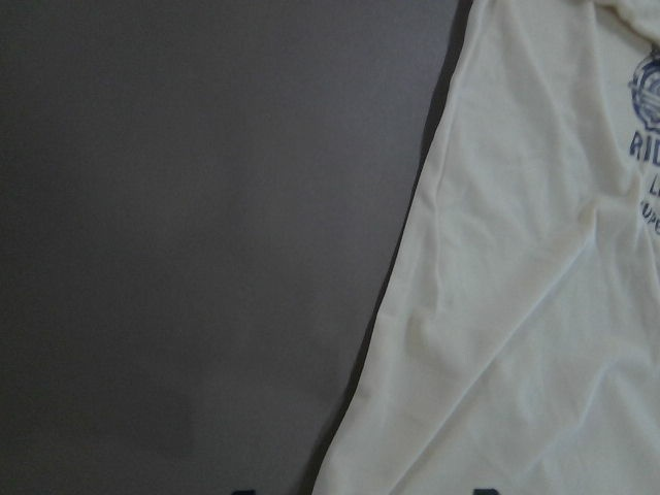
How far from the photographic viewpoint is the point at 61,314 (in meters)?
0.160

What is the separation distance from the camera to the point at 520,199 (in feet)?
0.770

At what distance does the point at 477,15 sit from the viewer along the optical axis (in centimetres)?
23.3

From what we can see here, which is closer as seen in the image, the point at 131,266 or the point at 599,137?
the point at 131,266

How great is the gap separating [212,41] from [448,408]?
177mm

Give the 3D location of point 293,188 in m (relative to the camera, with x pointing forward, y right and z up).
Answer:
(0.193, -0.015, 0.025)

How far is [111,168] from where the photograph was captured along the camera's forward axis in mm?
168

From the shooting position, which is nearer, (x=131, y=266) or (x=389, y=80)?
(x=131, y=266)

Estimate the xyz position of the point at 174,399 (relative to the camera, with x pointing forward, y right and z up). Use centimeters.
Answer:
(17.1, -5.6, -5.3)

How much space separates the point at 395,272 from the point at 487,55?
0.391ft

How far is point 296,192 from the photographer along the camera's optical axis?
19.3 cm

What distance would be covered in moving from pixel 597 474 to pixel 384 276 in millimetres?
151

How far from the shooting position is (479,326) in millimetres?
216

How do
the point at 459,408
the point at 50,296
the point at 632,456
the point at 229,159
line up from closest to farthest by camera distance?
1. the point at 50,296
2. the point at 229,159
3. the point at 459,408
4. the point at 632,456

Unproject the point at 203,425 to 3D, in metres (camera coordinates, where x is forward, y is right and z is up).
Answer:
(0.174, -0.046, -0.064)

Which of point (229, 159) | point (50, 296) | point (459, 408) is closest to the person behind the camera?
point (50, 296)

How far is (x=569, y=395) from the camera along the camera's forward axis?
9.19 inches

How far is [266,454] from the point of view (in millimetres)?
182

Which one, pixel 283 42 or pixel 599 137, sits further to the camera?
pixel 599 137

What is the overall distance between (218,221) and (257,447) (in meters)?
0.087

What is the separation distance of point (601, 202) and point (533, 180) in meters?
0.045

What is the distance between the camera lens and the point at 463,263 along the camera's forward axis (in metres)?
0.219

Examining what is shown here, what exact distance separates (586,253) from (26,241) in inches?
9.74
